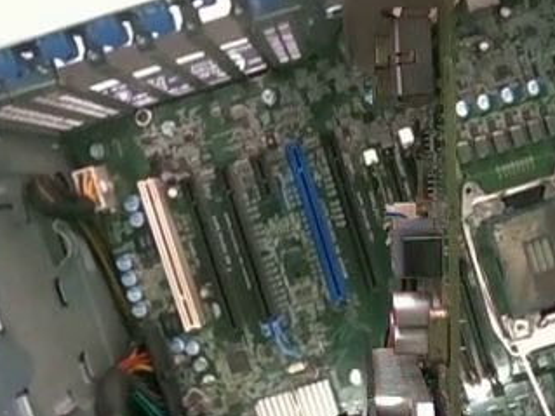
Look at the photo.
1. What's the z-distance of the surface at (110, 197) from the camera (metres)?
0.390 metres.
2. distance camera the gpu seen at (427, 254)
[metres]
0.130 metres.
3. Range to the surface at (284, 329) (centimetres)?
38.6 centimetres.
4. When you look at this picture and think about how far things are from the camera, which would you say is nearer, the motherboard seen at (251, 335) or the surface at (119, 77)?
The surface at (119, 77).
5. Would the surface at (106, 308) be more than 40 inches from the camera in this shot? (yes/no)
No.
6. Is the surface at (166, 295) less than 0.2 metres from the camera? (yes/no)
No.
